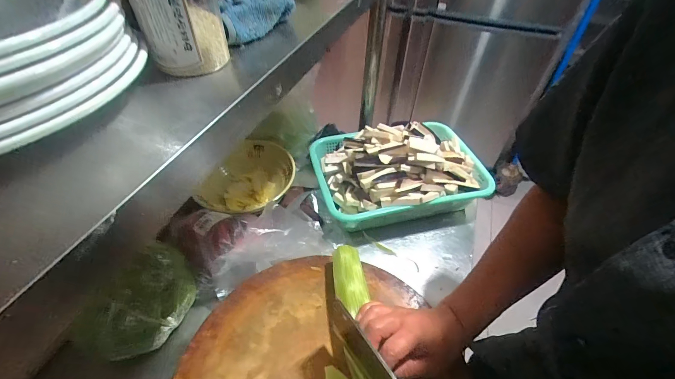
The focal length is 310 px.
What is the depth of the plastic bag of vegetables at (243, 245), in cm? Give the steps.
Edge pixels: (179, 251), (313, 190)
Physical size: about 25.2 cm
Apparent size = sqrt((313 - 179)^2 + (251 - 190)^2) = 147 px
Depth = focal length * physical size / apparent size = 310 * 25.2 / 147 = 53.1 cm
